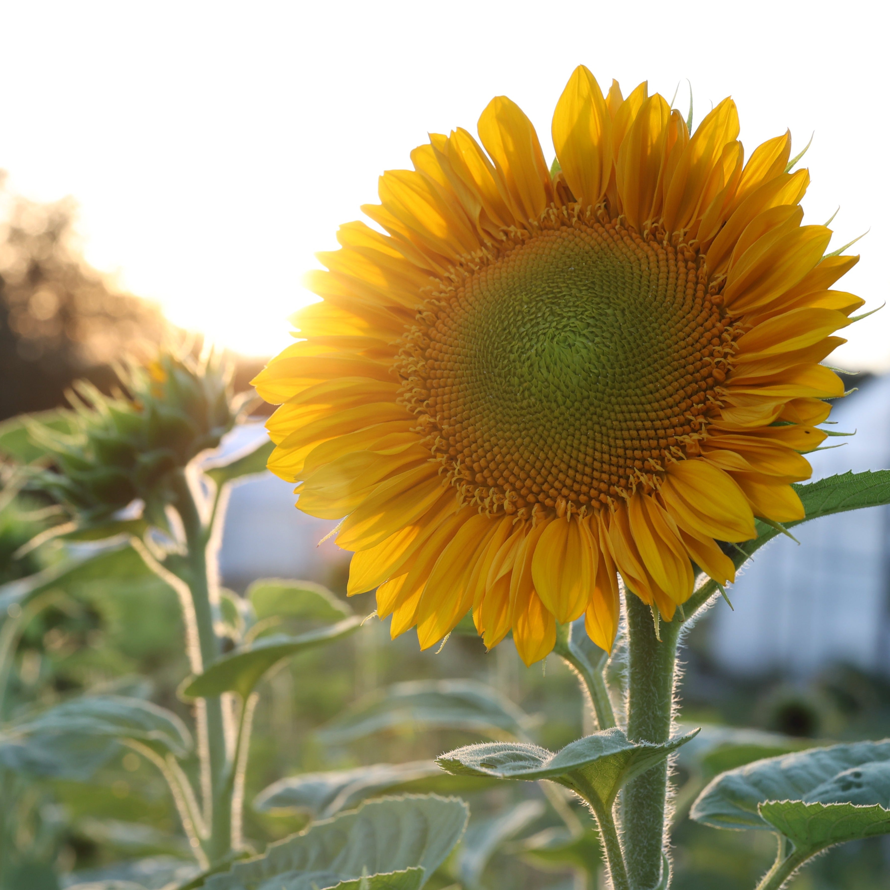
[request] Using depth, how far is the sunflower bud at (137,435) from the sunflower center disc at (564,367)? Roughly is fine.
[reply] 23 cm
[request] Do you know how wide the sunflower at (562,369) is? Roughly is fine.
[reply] 18 cm
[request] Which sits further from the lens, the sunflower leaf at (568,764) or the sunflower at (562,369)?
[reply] the sunflower
